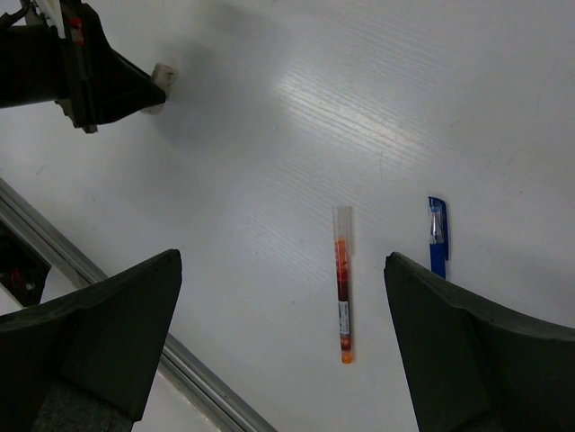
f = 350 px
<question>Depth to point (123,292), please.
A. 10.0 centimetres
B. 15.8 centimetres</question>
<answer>A. 10.0 centimetres</answer>
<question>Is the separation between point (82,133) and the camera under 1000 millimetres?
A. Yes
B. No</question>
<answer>A. Yes</answer>
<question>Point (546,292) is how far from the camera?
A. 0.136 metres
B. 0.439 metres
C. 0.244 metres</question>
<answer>C. 0.244 metres</answer>
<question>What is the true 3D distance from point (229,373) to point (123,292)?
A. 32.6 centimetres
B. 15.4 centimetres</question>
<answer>A. 32.6 centimetres</answer>
